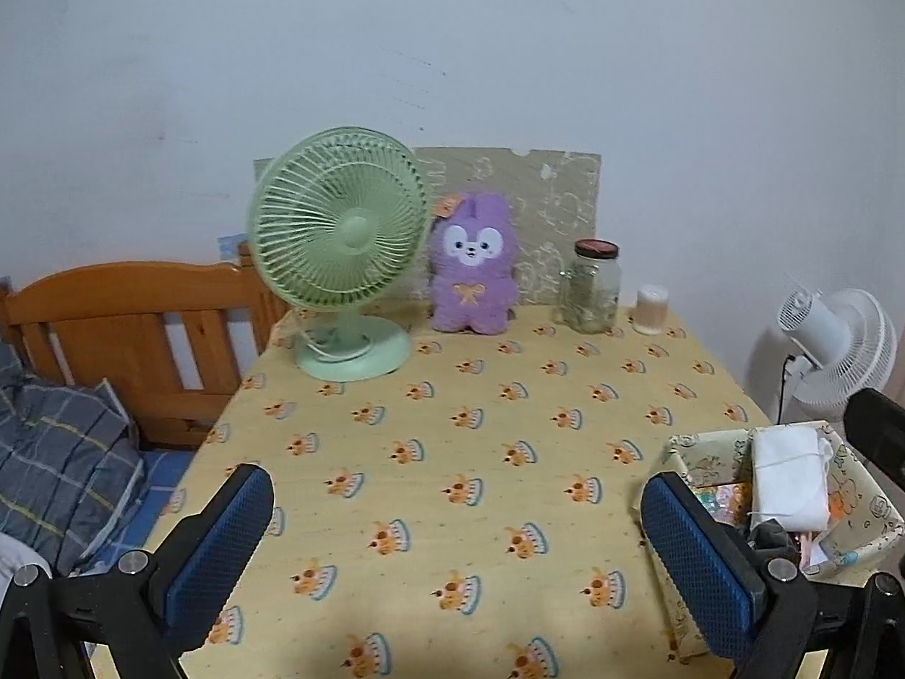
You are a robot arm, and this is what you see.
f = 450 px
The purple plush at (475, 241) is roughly 12.8cm across.
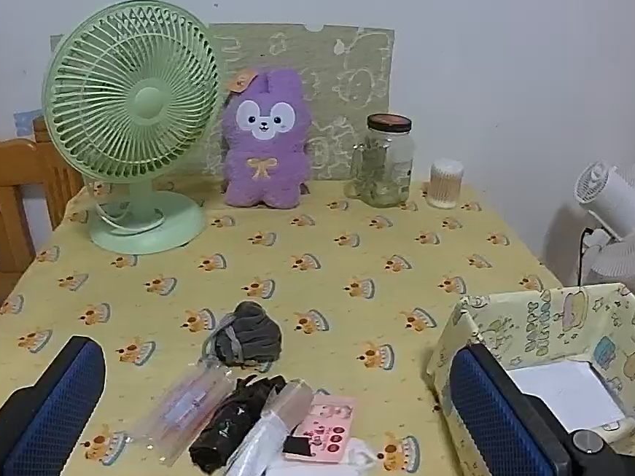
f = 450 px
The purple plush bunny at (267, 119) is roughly 12.3cm across.
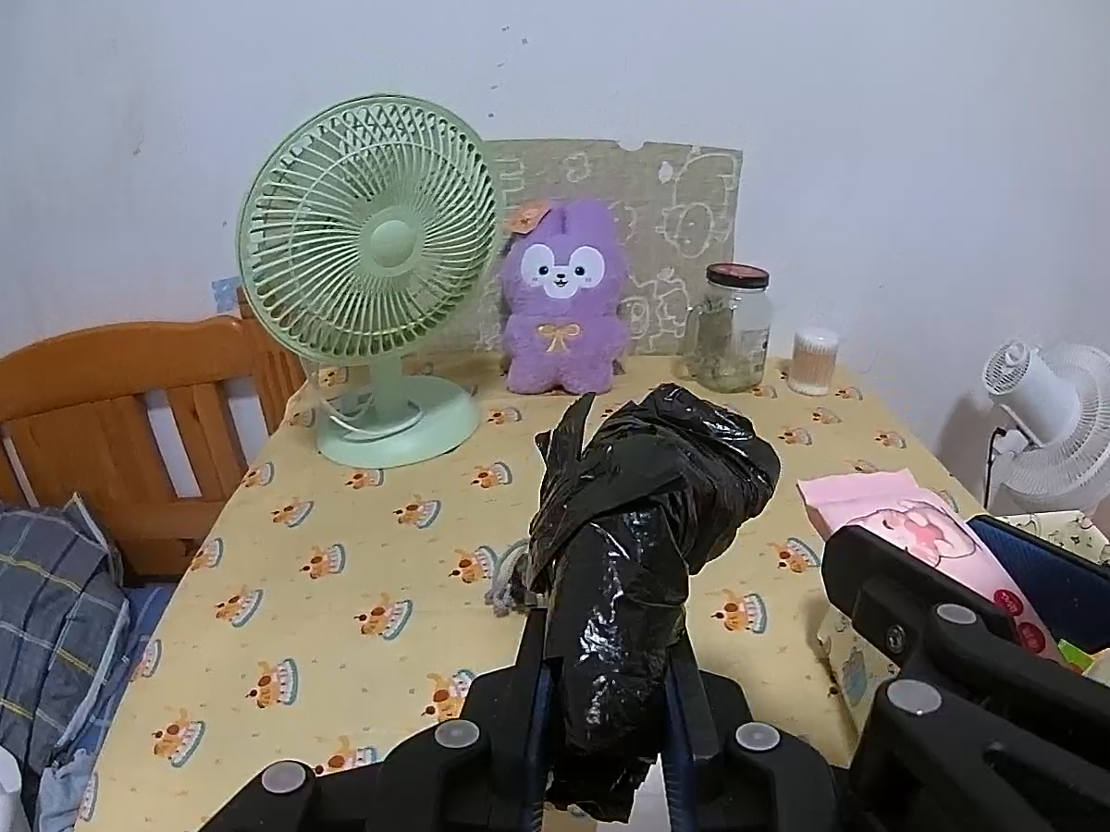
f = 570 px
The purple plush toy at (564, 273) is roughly 12.6cm across.
